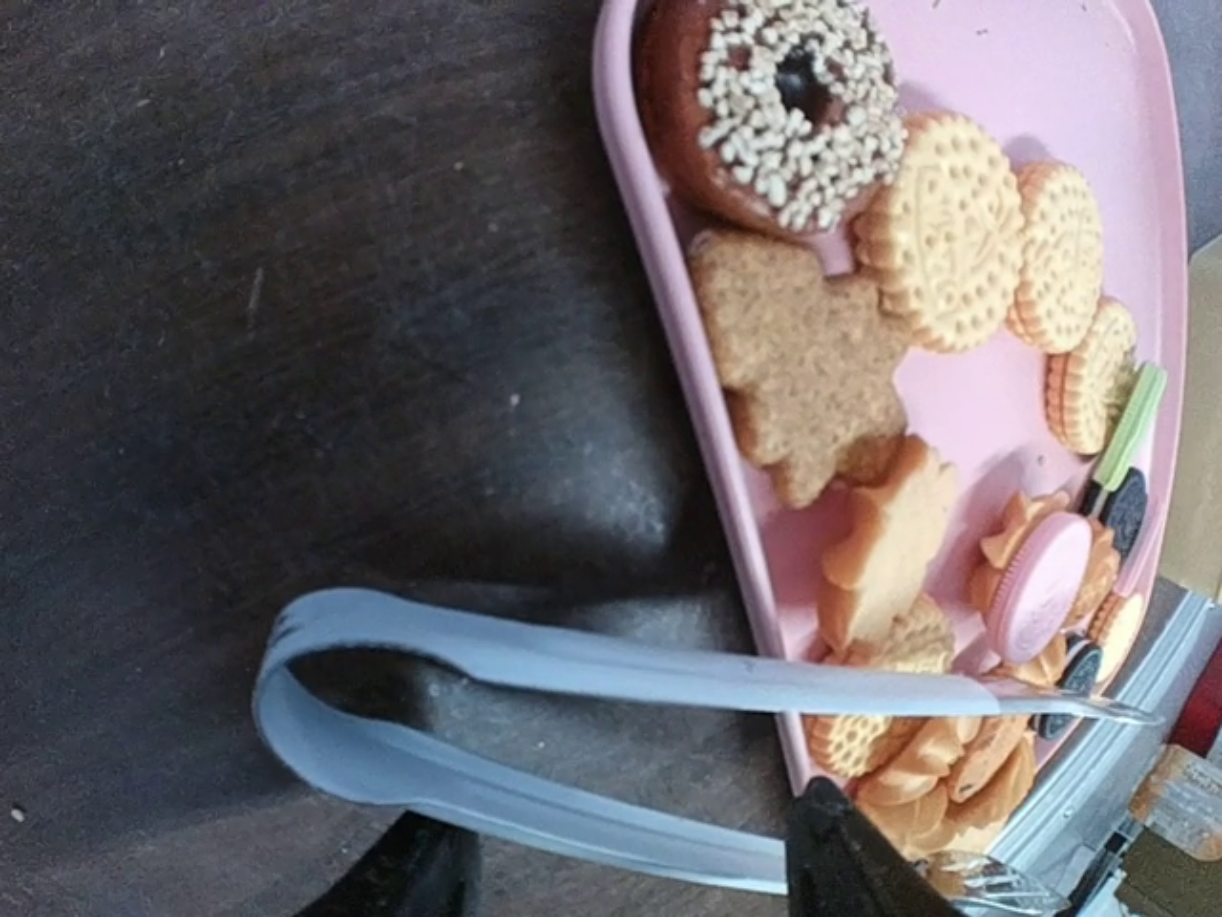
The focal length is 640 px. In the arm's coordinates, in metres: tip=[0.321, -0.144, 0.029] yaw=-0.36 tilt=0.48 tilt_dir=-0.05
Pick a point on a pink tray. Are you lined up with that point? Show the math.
Pink tray: pixel (1066, 81)
Spot straight below the gripper: (575, 727)
Offset right in the image ~ 0.141 m
Offset up in the image ~ 0.147 m
Image right, in the arm's axes = (cos(yaw), sin(yaw)) = (cos(-0.36), sin(-0.36)) = (0.936, -0.352)
Image up, in the arm's axes = (-sin(yaw), cos(yaw)) = (0.352, 0.936)
Move = offset right * image right + offset up * image up = 0.141 * (0.936, -0.352) + 0.147 * (0.352, 0.936) = (0.184, 0.088) m
New position = tip + move = (0.321, -0.144) + (0.184, 0.088) = (0.505, -0.056) m
Distance to move = sqrt(0.184**2 + 0.088**2) = 0.204 m
Lined up (within 0.02 m)? 0.204 >= 0.02, so no
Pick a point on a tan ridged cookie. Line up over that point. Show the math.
Tan ridged cookie: pixel (940, 234)
Spot straight below the gripper: (575, 727)
Offset right in the image ~ 0.065 m
Offset up in the image ~ 0.091 m
Image right, in the arm's axes = (cos(yaw), sin(yaw)) = (cos(-0.36), sin(-0.36)) = (0.936, -0.352)
Image up, in the arm's axes = (-sin(yaw), cos(yaw)) = (0.352, 0.936)
Move = offset right * image right + offset up * image up = 0.065 * (0.936, -0.352) + 0.091 * (0.352, 0.936) = (0.093, 0.062) m
New position = tip + move = (0.321, -0.144) + (0.093, 0.062) = (0.414, -0.082) m
Distance to move = sqrt(0.093**2 + 0.062**2) = 0.112 m
Lined up already (within 0.02 m)? 0.112 >= 0.02, so no
